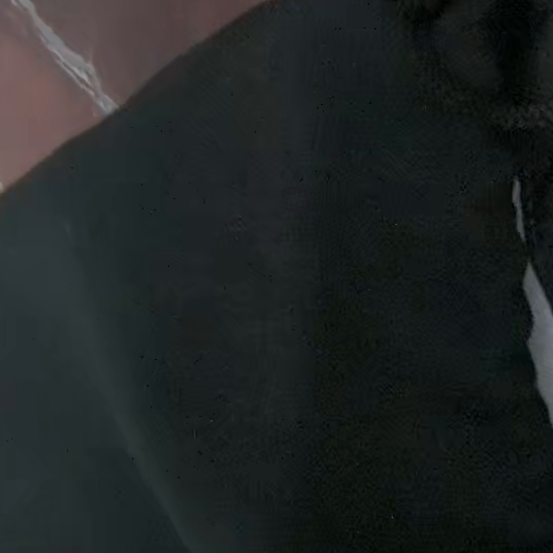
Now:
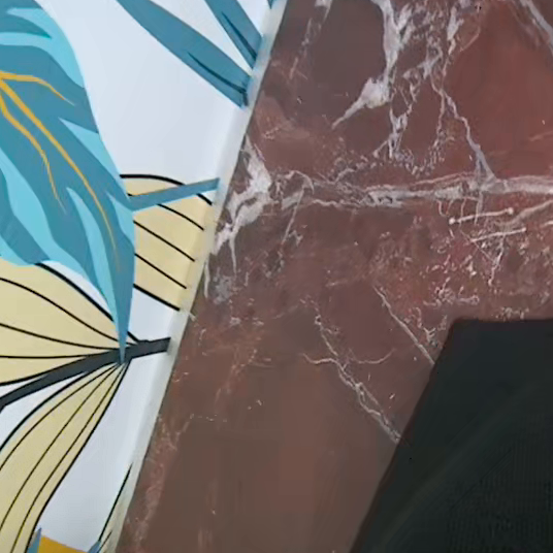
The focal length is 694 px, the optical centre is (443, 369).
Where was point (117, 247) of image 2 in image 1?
out of view
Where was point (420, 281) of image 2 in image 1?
hidden
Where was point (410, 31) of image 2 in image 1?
out of view
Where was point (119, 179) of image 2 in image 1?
out of view
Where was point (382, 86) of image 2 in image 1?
out of view
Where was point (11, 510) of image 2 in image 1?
out of view
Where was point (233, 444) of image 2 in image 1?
out of view
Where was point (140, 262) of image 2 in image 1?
out of view
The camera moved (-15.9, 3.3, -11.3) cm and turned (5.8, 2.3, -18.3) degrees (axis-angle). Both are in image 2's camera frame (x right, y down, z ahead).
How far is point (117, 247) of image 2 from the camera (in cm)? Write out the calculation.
In image 1: out of view, so can't triangulate
Estimated depth ≈ 44.8 cm
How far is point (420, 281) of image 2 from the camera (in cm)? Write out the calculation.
In image 1: hidden, so can't triangulate
Estimated depth ≈ 36.9 cm
